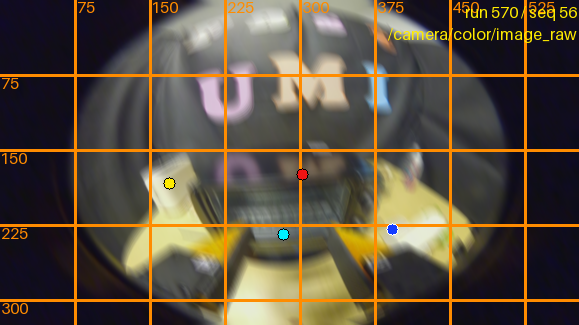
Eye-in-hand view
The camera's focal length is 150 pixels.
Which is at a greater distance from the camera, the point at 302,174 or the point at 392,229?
The point at 392,229.

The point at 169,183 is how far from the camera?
35.1 cm.

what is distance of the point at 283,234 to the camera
28.9 cm.

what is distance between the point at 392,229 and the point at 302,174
28.1 cm.

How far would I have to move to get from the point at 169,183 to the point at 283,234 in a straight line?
39.1 cm.

